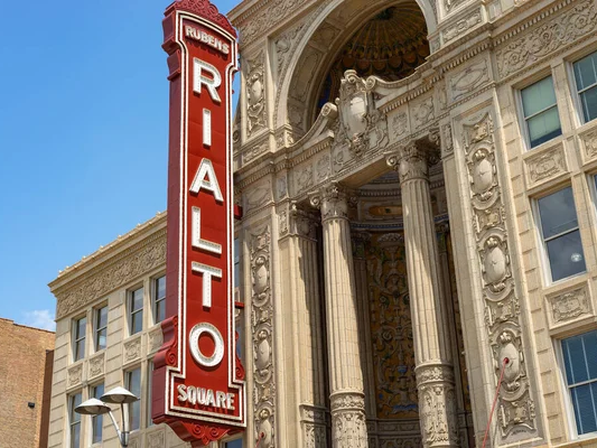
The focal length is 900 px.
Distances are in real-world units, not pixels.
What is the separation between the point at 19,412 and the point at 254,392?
1126 inches

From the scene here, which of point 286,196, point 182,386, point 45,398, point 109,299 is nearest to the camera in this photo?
point 182,386

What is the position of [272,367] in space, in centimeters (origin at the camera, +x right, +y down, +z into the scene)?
(-79, 443, 2758)

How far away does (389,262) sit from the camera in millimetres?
33077

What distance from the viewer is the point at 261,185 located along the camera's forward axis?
99.4 feet

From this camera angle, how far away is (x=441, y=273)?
1246 inches

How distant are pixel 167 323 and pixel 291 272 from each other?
4690 millimetres

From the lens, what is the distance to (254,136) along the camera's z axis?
31.0m

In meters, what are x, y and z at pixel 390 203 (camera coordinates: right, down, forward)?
(3.42, -0.77, 33.29)

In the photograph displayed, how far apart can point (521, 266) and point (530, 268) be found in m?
0.22

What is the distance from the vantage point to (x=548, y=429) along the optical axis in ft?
64.7

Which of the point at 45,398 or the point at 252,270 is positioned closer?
the point at 252,270

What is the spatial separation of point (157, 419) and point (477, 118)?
11723mm

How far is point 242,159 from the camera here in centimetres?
3111

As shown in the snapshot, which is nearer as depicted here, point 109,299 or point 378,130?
point 378,130

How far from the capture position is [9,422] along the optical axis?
5104cm

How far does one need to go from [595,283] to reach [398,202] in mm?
13663

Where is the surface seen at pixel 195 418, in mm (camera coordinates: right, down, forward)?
(-2829, 5336, 24641)

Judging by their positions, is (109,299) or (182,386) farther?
(109,299)

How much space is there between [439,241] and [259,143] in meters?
7.44

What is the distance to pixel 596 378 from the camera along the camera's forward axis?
19634 millimetres

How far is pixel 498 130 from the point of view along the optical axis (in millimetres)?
23047

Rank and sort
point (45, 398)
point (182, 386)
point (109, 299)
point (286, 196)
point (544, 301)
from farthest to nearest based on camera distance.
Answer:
point (45, 398)
point (109, 299)
point (286, 196)
point (182, 386)
point (544, 301)
